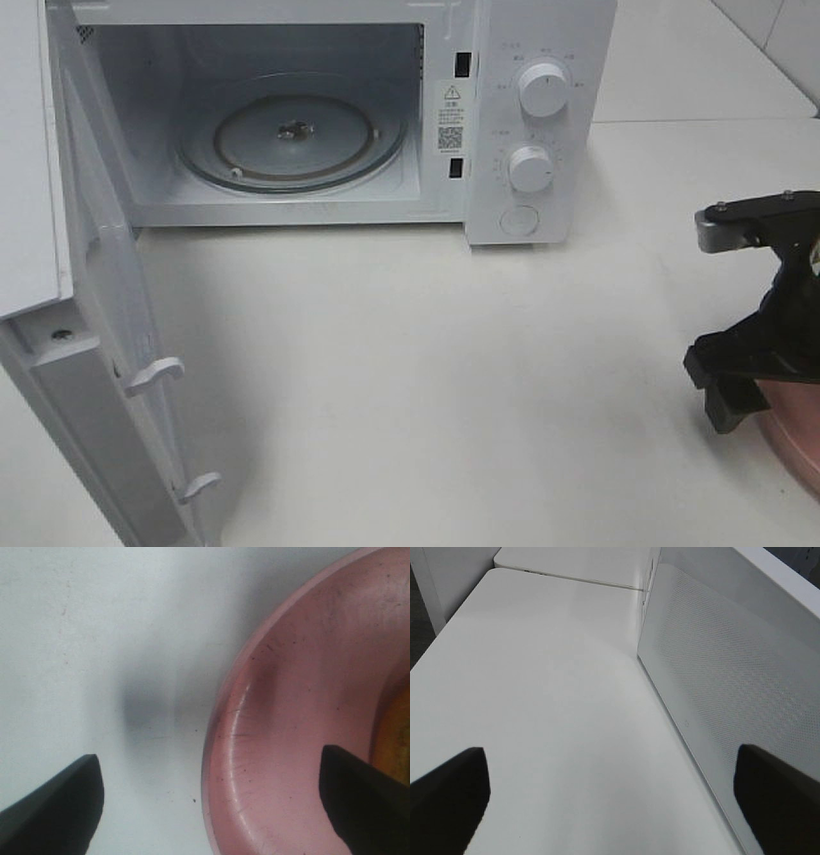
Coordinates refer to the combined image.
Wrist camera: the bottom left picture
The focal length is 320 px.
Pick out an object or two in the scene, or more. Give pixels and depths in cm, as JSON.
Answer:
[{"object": "round pink plate", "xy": [287, 739], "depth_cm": 16.2}, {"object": "burger", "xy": [398, 732], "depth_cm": 15.4}]

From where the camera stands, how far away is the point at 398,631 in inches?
6.01

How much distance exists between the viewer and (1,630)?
0.141 metres

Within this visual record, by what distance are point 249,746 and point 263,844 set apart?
5.8 centimetres

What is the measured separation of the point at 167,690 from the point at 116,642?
3.3cm

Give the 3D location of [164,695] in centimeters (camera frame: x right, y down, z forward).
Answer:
(-2.0, 0.3, 15.8)

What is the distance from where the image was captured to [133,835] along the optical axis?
17.6 cm

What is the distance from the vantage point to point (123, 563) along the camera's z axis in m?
0.141

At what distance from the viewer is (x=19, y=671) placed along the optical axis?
0.146 m

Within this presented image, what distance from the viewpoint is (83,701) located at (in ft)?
0.503

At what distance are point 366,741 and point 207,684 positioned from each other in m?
0.086

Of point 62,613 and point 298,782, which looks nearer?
point 62,613

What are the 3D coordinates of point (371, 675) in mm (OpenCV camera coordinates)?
(81, -6, 158)

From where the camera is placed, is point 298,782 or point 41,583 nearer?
point 41,583

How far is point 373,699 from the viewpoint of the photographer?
0.526 ft

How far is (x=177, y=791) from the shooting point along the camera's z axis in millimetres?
172
